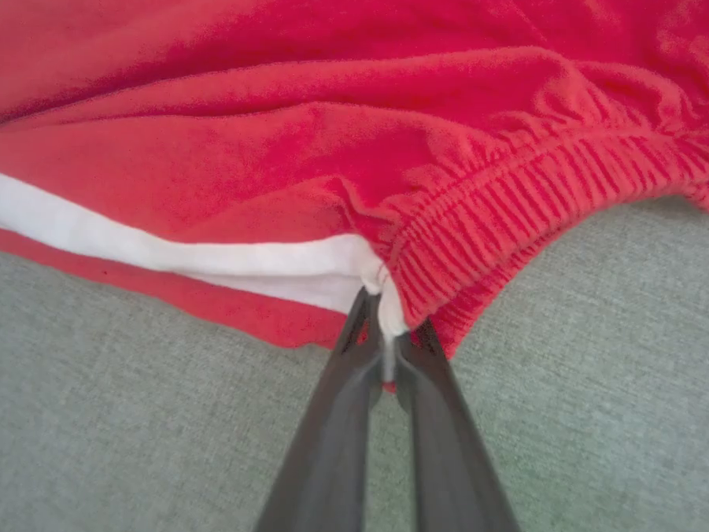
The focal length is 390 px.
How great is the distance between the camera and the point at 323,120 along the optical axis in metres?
0.110

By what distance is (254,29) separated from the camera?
11.7 centimetres

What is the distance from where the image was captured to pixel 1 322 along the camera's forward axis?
0.436ft

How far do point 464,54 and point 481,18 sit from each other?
17mm

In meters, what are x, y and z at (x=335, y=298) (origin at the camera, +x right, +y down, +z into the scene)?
(-0.005, 0.009, 0.112)

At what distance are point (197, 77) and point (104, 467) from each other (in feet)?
0.402

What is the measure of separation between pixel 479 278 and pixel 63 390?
13.2 centimetres

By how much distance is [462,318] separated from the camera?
0.339 ft

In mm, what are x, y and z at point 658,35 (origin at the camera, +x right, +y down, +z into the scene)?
(88, -67, 104)

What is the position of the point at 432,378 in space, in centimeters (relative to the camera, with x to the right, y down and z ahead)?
(1.5, 2.1, 7.3)

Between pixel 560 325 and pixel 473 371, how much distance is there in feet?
0.093

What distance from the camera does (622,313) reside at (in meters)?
0.107

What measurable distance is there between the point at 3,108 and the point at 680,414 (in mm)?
230

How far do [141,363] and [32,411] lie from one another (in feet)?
0.134

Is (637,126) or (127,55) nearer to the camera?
(637,126)

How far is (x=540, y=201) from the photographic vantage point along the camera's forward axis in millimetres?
91

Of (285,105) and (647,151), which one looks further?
(285,105)

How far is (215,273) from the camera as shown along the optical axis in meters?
0.113

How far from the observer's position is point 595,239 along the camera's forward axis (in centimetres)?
11.3

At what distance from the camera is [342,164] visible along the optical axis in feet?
0.362
